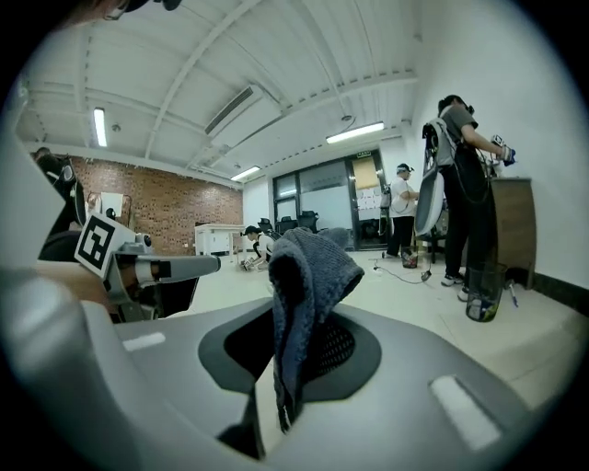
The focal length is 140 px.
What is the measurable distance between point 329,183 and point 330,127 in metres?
1.493

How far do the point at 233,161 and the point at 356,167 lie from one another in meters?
3.543

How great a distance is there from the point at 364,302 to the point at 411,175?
302.3 cm

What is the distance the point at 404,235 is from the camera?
1.819 meters

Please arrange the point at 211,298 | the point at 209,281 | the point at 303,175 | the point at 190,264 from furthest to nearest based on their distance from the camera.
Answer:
1. the point at 303,175
2. the point at 209,281
3. the point at 211,298
4. the point at 190,264

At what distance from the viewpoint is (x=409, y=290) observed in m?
0.863

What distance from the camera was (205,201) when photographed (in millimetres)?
3949

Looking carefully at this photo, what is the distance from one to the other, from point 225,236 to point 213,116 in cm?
318.2

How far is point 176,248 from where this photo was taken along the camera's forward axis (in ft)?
10.163

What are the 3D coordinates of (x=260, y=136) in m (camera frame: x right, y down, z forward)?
(-0.815, -2.241, 2.883)

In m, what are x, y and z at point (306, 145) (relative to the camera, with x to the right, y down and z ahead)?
(0.313, -2.309, 3.419)

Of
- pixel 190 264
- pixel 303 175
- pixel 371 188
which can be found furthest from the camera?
pixel 303 175

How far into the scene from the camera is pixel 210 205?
406.9cm

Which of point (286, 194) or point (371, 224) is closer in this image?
point (371, 224)

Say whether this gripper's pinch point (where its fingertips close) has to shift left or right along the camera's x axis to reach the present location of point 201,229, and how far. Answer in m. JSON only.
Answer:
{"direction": "left", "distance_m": 1.583}

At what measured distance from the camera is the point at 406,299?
0.748 meters

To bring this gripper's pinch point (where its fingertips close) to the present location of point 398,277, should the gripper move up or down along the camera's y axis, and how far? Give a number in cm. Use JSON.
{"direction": "down", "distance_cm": 41.2}

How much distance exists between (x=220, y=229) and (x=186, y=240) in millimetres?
2209

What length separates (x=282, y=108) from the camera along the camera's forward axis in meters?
2.128

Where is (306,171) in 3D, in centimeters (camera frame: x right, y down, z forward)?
(33.7, -188.2, 419.4)

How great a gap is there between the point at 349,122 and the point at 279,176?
9.322 feet

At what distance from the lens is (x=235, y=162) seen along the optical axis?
149.51 inches

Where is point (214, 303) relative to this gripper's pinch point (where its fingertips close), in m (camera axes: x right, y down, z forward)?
(-0.632, 0.521, 0.838)

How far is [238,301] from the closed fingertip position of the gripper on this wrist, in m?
1.122

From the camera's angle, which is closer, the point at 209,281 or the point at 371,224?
the point at 209,281

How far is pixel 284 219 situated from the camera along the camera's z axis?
4258mm
